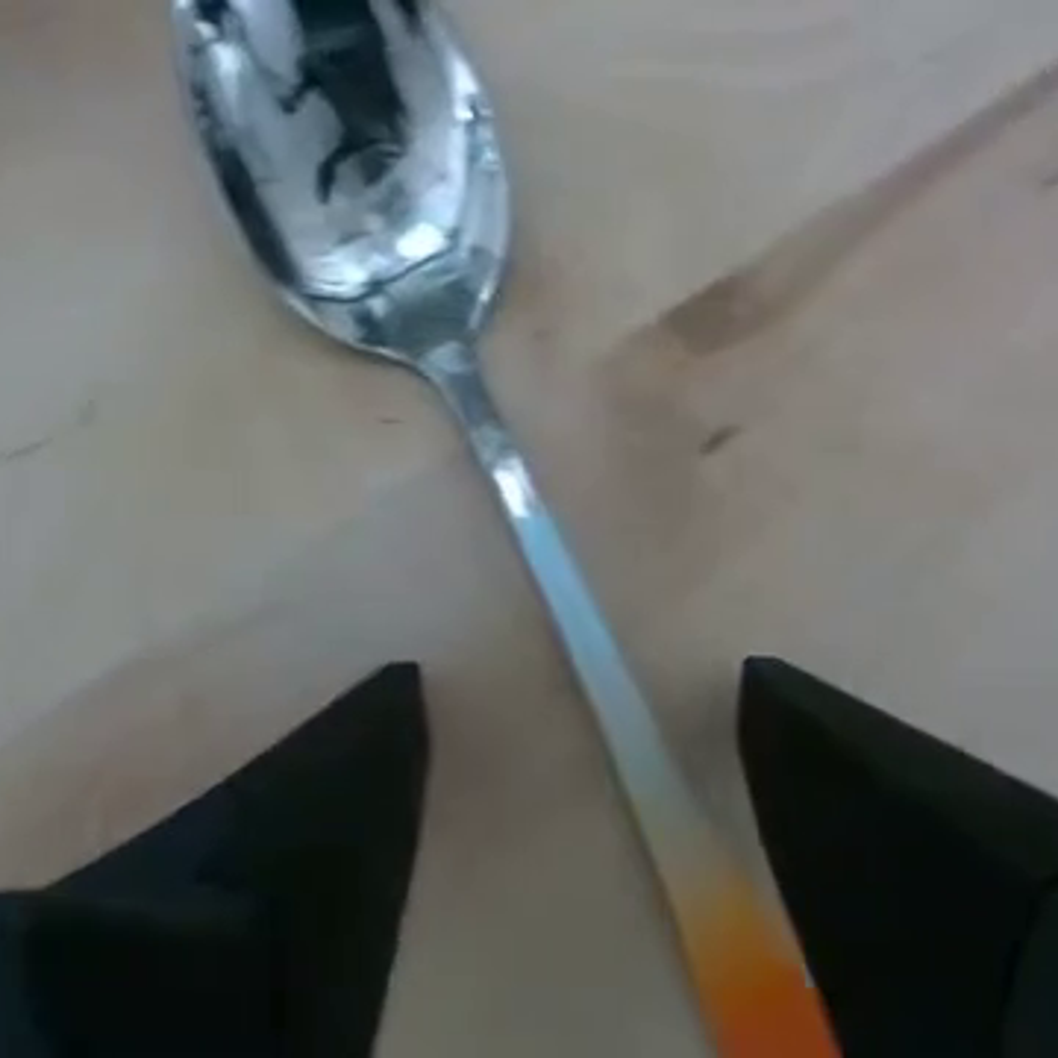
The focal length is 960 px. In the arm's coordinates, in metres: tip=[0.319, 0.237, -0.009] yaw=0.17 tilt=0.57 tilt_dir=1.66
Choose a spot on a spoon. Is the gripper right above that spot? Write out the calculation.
Spoon: pixel (345, 133)
Where the gripper would land: (573, 704)
Gap right in the image ≈ -0.026 m
Gap up in the image ≈ 0.060 m
Image right, in the arm's axes = (cos(yaw), sin(yaw)) = (cos(0.17), sin(0.17)) = (0.986, 0.169)
Image up, in the arm's axes = (-sin(yaw), cos(yaw)) = (-0.169, 0.986)
Move = gap right * image right + gap up * image up = -0.026 * (0.986, 0.169) + 0.060 * (-0.169, 0.986) = (-0.036, 0.055) m
Target = tip + move = (0.319, 0.237) + (-0.036, 0.055) = (0.283, 0.292) m
Length of the move = sqrt((-0.036)^2 + 0.055^2) = 0.066 m
Lined up (within 0.02 m)? 0.066 >= 0.02, so no
